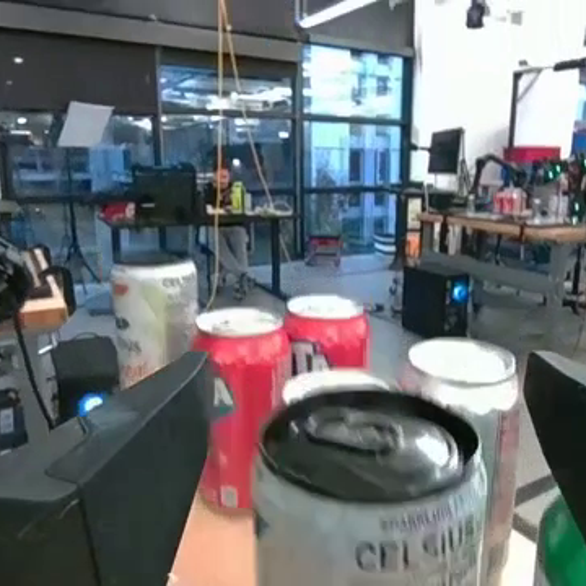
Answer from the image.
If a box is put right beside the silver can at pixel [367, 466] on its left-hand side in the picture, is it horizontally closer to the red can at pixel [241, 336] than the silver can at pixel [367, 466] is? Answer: yes
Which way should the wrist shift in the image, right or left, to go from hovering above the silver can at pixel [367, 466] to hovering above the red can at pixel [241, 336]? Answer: left
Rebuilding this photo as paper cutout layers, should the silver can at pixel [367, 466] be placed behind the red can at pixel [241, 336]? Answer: no
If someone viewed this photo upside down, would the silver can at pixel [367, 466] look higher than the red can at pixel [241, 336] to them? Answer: yes
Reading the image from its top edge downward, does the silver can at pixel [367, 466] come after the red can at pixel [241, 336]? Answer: yes
